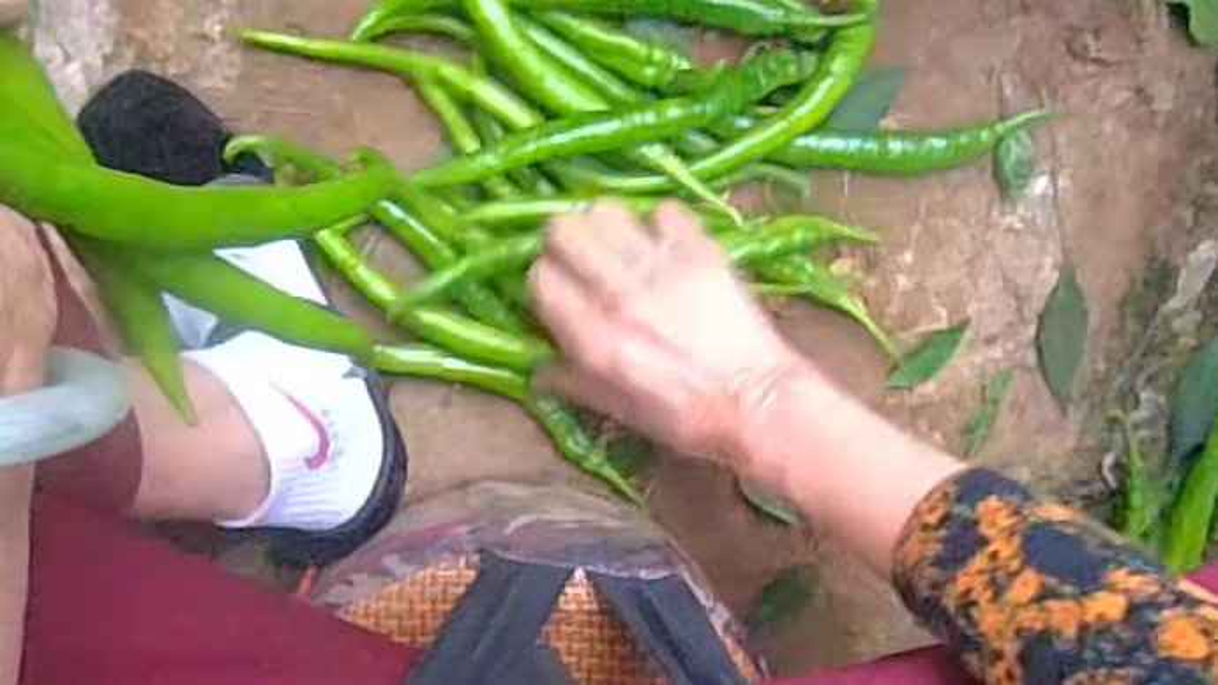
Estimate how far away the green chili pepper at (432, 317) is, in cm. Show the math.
Edges: (313, 240), (542, 362)
Real size ≈ 13.4 cm
Size in the image = √((542 - 313)² + (362 - 240)²) = 259 px
Focal length ≈ 1030 px
Distance from the camera = focal length × real size / size in the image = 1030 × 13.4 / 259 = 53.3 cm
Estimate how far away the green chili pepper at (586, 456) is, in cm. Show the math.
Edges: (532, 395), (639, 505)
Real size ≈ 8.4 cm
Size in the image = √((639 - 532)² + (505 - 395)²) = 153 px
Distance from the camera = focal length × real size / size in the image = 1030 × 8.4 / 153 = 56.5 cm
